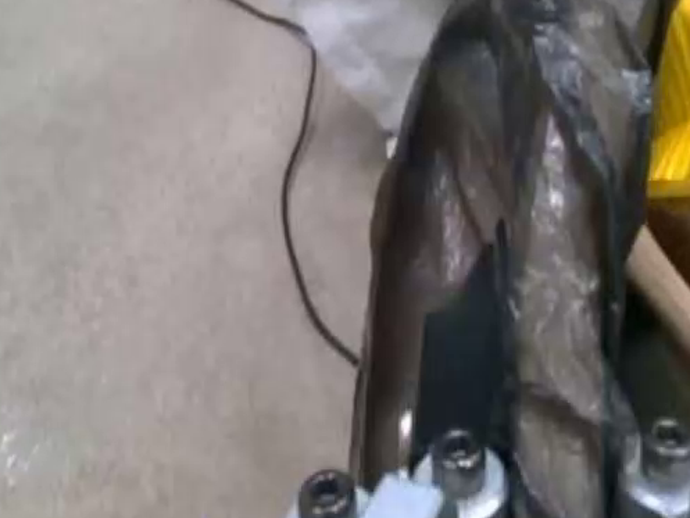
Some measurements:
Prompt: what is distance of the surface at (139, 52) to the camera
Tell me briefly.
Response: The range from the camera to the surface at (139, 52) is 1.10 m.

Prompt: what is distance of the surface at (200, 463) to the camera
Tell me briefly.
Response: The range from the camera to the surface at (200, 463) is 0.65 m.

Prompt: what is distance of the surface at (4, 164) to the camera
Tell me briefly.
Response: The range from the camera to the surface at (4, 164) is 0.99 m.

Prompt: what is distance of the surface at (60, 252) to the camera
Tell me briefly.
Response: The range from the camera to the surface at (60, 252) is 0.86 m.

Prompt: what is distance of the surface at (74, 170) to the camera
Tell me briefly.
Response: The range from the camera to the surface at (74, 170) is 0.95 m.

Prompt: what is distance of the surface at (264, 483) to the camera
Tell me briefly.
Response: The range from the camera to the surface at (264, 483) is 0.62 m.

